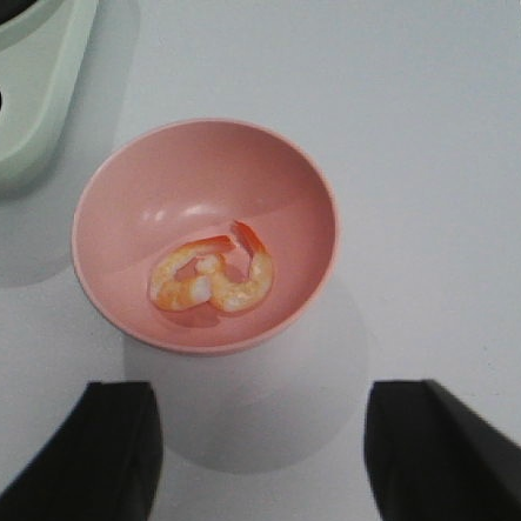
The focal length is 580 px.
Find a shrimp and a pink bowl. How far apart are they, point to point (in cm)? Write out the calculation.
Shrimp: at (173, 294), depth: about 31.9 cm
Pink bowl: at (175, 187), depth: about 33.9 cm
Offset across the image: about 6.2 cm
Depth offset = 33.9 - 31.9 = 2.0 cm
Straight-line distance = sqrt(offset across the image^2 + depth offset^2) = sqrt(6.2^2 + 2.0^2) = 6.5 cm
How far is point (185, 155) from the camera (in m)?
0.331
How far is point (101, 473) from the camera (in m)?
0.086
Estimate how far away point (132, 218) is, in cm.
32.8
